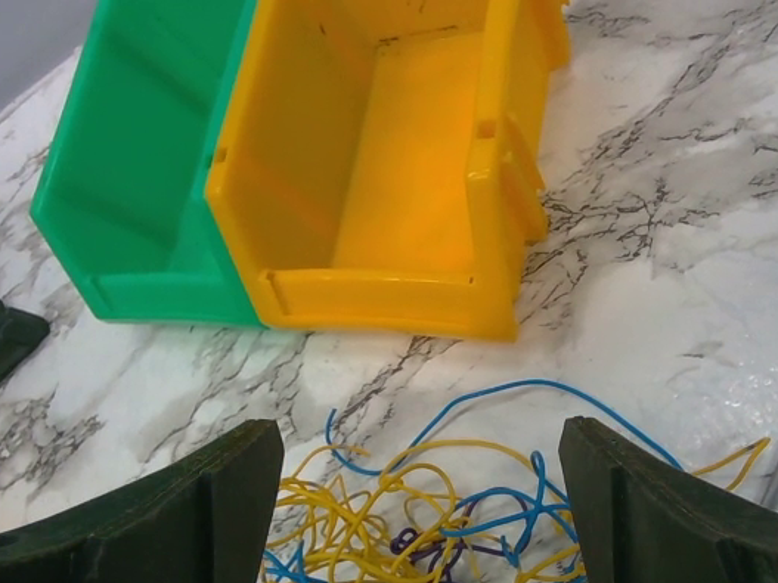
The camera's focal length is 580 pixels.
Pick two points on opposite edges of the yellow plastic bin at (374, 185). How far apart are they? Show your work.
Actual span ≈ 12.8 cm
Opposite edges: (216, 152), (537, 170)
Span in pixels = √((537 − 216)² + (170 − 152)²) = 322 px
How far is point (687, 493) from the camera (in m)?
0.092
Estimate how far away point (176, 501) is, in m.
0.092
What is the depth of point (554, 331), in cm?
24.1
